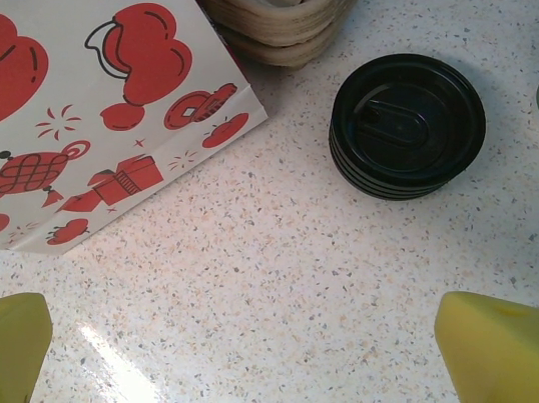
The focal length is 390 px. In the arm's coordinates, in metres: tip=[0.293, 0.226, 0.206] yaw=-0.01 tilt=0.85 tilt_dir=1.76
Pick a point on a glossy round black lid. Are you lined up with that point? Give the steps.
Glossy round black lid: at (409, 123)
Going straight down, the gripper lands at: (302, 316)
Error right in the image ≈ 0.080 m
Error up in the image ≈ 0.118 m
Image right, in the arm's axes = (cos(yaw), sin(yaw)) = (cos(-0.01), sin(-0.01)) = (1.000, -0.010)
Image up, in the arm's axes = (-sin(yaw), cos(yaw)) = (0.010, 1.000)
Move = error right · image right + error up · image up = 0.080 · (1.000, -0.010) + 0.118 · (0.010, 1.000) = (0.081, 0.117) m
Goal = tip + move = (0.293, 0.226) + (0.081, 0.117) = (0.374, 0.343) m
Distance to move = √(0.081² + 0.117²) = 0.142 m
Lined up (within 0.02 m)? 0.142 ≥ 0.02, so no
